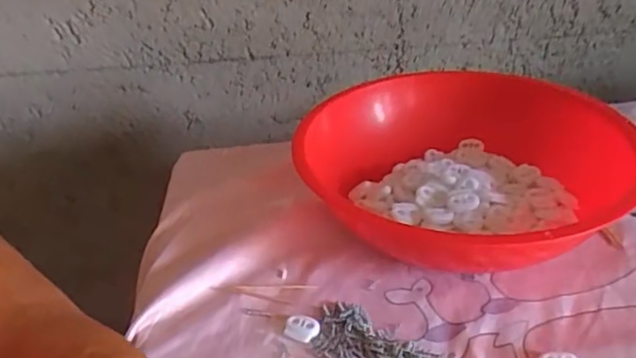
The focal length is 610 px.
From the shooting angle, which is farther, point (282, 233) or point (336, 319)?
point (282, 233)

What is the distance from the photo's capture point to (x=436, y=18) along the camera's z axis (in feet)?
2.484

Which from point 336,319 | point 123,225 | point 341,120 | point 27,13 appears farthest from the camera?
point 123,225

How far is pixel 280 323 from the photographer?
1.329 ft

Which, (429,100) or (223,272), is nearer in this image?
(223,272)

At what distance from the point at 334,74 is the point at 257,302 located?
1.413ft

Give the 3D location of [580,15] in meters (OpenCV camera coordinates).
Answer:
(0.333, -0.207, 0.769)

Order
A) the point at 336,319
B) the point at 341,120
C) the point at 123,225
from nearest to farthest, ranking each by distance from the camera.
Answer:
the point at 336,319
the point at 341,120
the point at 123,225

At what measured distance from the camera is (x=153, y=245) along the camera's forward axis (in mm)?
483

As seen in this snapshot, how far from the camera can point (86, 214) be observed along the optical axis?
84.4 cm

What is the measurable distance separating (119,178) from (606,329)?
2.116ft

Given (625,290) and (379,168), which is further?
(379,168)

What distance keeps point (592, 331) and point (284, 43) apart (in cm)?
50.8

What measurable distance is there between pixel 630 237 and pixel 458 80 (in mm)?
189

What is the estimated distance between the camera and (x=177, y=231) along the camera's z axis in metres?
0.494

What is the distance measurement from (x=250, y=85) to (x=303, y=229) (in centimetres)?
35.1

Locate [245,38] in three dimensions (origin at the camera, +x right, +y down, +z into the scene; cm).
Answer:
(-8.9, -17.3, 75.4)

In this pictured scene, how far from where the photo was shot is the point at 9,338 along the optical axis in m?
0.262

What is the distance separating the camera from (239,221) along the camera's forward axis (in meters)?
0.500

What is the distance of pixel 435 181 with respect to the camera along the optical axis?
45.2 centimetres

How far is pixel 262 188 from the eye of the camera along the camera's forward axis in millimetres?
542

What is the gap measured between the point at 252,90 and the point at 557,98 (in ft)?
1.351

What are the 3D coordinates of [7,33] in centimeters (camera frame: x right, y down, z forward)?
(-36.5, -17.1, 72.3)
